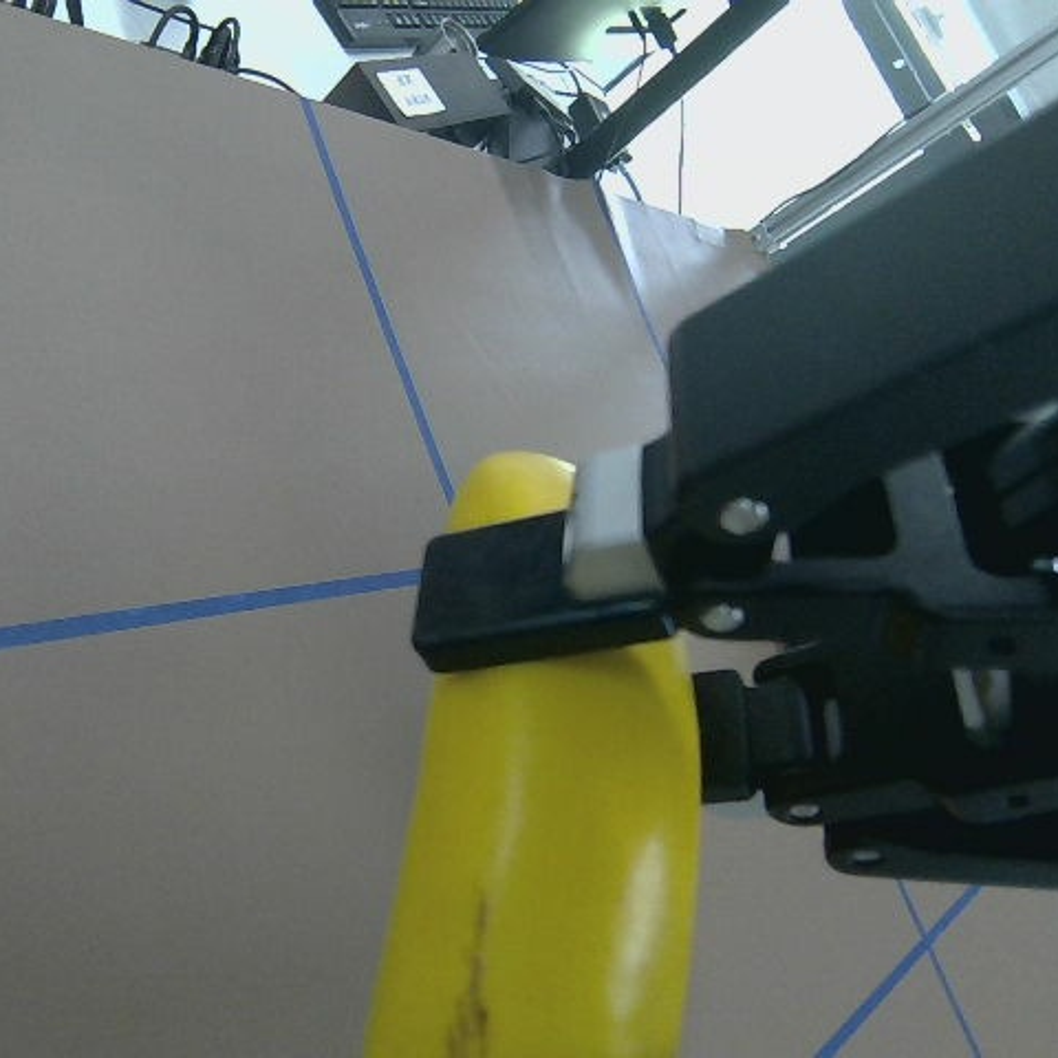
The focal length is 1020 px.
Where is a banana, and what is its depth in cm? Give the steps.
Pixel: (547, 882)
Edges: (406, 849), (697, 849)
Size in pixels = 697 - 406 = 291 px
Physical size ≈ 4.6 cm
Distance = focal length × physical size / size in pixels = 1020 × 4.6 / 291 = 16.1 cm
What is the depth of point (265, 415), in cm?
62.9
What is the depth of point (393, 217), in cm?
81.2
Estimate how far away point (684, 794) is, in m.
0.17
